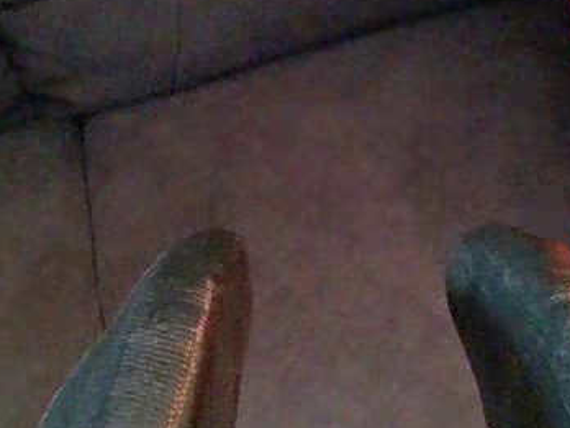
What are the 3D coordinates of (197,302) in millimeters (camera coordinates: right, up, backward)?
(-9, -9, -72)

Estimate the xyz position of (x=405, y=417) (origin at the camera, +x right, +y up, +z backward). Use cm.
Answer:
(5.4, -9.1, -29.6)

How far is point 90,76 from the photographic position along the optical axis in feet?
1.513

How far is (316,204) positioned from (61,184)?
170 millimetres

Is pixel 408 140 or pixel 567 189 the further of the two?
pixel 408 140

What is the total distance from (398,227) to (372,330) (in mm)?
62

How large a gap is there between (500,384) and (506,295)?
12 millimetres

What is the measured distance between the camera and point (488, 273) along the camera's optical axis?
8.1cm

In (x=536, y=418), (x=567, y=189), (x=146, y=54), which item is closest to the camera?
(x=536, y=418)

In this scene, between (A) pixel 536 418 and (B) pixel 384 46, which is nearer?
(A) pixel 536 418

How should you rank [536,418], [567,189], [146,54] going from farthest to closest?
1. [146,54]
2. [567,189]
3. [536,418]

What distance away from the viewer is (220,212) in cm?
38.8

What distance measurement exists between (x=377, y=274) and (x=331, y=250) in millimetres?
30

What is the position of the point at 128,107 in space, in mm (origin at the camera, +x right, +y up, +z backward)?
(-110, 75, -474)

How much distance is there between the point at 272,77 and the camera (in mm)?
457

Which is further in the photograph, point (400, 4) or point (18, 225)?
point (400, 4)

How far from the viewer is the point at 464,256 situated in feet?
0.297

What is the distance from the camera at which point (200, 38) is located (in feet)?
1.491

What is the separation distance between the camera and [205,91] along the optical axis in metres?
0.463

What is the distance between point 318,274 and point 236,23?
198 millimetres

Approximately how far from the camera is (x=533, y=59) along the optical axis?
425 mm

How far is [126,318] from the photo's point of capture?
7.0 cm

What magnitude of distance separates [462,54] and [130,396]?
417 millimetres
